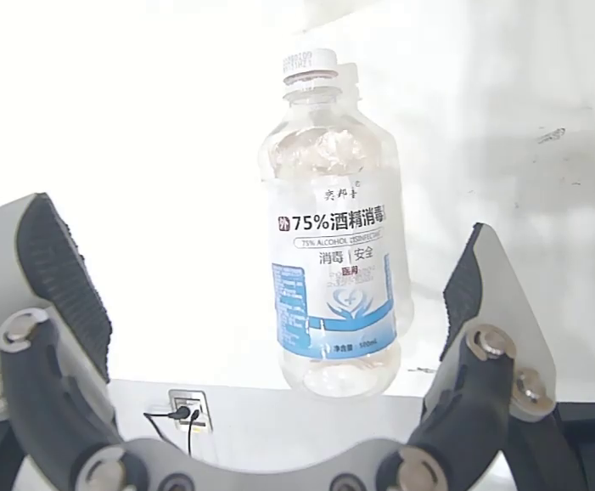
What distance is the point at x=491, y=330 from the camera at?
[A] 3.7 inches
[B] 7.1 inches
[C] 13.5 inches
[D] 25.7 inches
A
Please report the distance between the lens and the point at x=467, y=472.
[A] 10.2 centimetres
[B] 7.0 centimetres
B
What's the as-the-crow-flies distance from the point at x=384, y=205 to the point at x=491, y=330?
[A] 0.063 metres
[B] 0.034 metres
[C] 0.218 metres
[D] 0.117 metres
D
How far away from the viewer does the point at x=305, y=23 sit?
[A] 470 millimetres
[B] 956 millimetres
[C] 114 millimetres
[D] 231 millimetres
D
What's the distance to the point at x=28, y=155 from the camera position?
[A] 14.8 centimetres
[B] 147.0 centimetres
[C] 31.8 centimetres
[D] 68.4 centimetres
C
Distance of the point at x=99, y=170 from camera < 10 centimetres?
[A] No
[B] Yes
A
